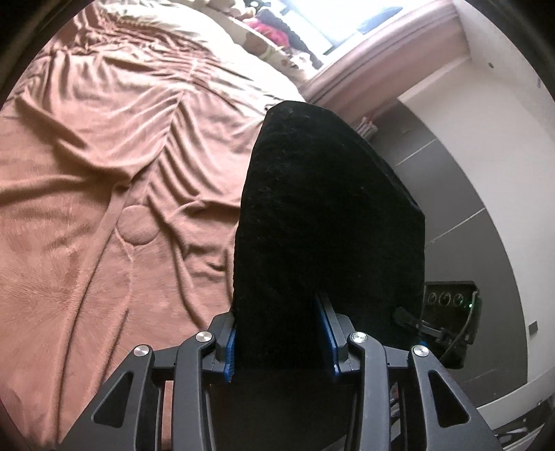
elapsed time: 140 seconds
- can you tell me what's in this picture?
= a fisheye view of a gripper by a large black object, with a wrinkled pinkish-brown cover spread out on the left and a grey and white wall on the right.
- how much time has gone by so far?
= 140 seconds
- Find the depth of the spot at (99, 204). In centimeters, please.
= 17.1
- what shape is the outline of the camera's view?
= round, cut off at the edges
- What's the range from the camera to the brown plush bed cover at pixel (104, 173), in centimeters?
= 17.9
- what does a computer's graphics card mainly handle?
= rendering images and video
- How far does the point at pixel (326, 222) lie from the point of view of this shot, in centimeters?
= 13.1
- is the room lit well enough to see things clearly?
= yes, it's fairly bright, though the dark object in the middle shows little detail.
